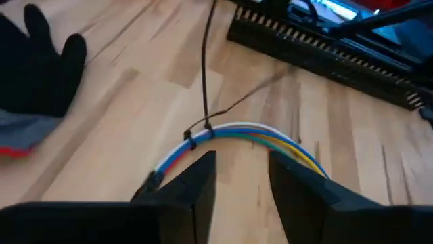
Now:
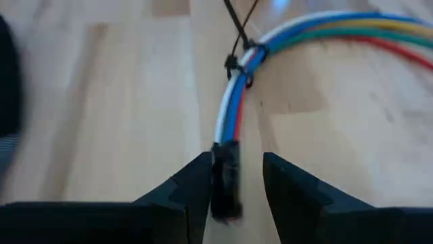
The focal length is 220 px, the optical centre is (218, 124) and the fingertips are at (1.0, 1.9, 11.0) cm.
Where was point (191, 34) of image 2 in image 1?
[182, 102]
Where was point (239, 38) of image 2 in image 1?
[203, 120]
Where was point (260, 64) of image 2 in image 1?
[205, 140]
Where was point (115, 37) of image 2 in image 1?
[138, 83]
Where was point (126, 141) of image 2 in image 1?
[111, 149]
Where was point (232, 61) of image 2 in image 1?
[188, 134]
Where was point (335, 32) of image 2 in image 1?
[266, 143]
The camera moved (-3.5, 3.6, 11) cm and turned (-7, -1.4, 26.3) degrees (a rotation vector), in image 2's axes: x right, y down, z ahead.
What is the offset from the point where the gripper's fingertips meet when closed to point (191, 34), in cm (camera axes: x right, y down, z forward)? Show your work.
Same point in image 1: (182, 102)
Lens distortion: small
Corrected for the turn = (182, 102) rotated by (7, 1.4, -26.3) degrees = (175, 93)
Parallax in y = 93 - 34 = 59 px
Pixels from centre = 93 - 124 = -31 px
Depth = (focal length · move down - pixels from centre · move ahead) / parallax = (220 · 3.6 - (-31) · 11) / 59 = (792 - (-341)) / 59 = 1133 / 59 = 19.2 cm
Right of the camera = (x - centre x) · depth / focal length = (191 - 218) · 19.2 / 220 = -2.4 cm
Down from the camera = (y - centre y) · depth / focal length = (34 - 124) · 19.2 / 220 = -7.9 cm
From the fingertips = (right, down, depth) - fingertips = (-2.4, -7.9, 19.2) - (1.0, 1.9, 11.0) = (-3.4, -9.8, 8.2) cm
Between the fingers? no
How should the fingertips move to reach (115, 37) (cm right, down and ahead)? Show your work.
Same point in image 1: (138, 83)
Lens distortion: small
Corrected for the turn = (138, 83) rotated by (7, 1.4, -26.3) degrees = (126, 95)
Parallax in y = 95 - 37 = 58 px
Pixels from centre = 95 - 124 = -29 px
Depth = (focal length · move down - pixels from centre · move ahead) / parallax = (220 · 3.6 - (-29) · 11) / 58 = (792 - (-319)) / 58 = 1111 / 58 = 19.2 cm
Right of the camera ≈ -9.1 cm
Down from the camera ≈ -7.6 cm
From the fingertips = (right, down, depth) - fingertips = (-9.1, -7.6, 19.2) - (1.0, 1.9, 11.0) = (-10.1, -9.5, 8.2) cm
Between the fingers? no
